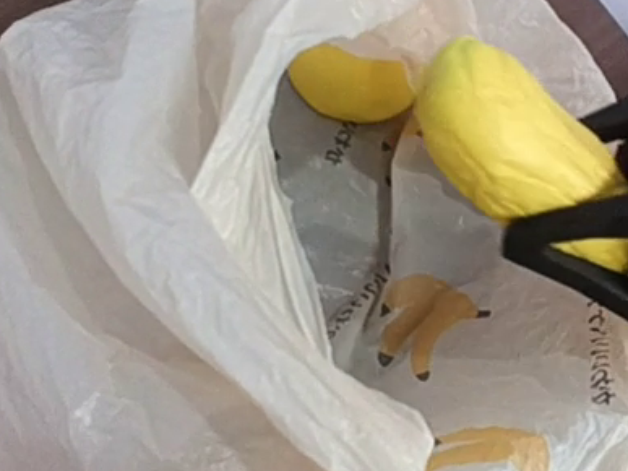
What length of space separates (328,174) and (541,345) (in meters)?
0.156

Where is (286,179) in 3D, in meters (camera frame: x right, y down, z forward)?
(-0.015, -0.030, 0.292)

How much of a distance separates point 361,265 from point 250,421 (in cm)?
17.8

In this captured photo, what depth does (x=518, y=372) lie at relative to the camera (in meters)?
0.176

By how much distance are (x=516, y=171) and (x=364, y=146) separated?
157mm

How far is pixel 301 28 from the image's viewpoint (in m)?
0.149

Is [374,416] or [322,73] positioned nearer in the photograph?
[374,416]

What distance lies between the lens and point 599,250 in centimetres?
16.9

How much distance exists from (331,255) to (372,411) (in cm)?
19.5

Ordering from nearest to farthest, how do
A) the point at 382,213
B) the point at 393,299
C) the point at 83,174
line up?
the point at 83,174, the point at 393,299, the point at 382,213

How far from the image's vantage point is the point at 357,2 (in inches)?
6.68

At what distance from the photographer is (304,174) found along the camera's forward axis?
0.296 meters

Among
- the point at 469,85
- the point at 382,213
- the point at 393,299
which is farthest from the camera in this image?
the point at 382,213

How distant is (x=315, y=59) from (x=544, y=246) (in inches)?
6.38

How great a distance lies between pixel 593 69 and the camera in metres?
0.228

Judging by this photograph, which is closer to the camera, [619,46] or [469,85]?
[469,85]

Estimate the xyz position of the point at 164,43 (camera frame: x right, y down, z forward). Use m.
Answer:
(-0.042, -0.051, 0.139)

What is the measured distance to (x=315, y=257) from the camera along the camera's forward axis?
0.282 meters

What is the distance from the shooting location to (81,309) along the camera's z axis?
132mm

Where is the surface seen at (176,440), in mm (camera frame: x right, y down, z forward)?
(-34, 49, 123)

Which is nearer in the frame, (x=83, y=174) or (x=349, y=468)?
(x=349, y=468)

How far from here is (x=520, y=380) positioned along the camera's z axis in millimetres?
171

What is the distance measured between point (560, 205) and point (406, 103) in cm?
14.1
